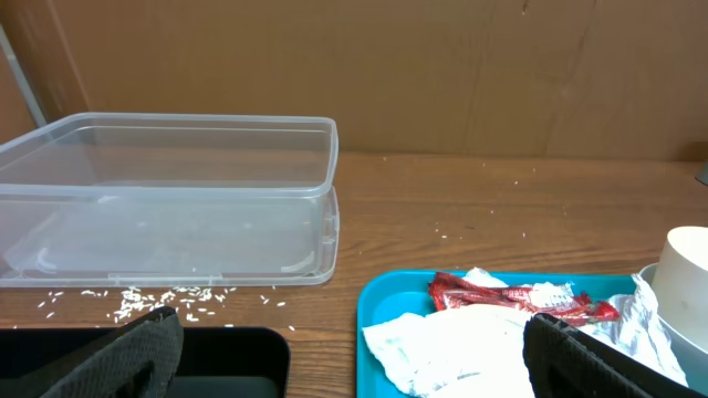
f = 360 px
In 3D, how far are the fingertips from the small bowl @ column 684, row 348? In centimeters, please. 27.4 cm.
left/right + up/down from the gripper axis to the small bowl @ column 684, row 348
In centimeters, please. Right by 22.2 cm, then down by 12.4 cm.
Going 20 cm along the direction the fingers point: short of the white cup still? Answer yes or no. No.
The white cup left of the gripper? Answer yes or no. No.
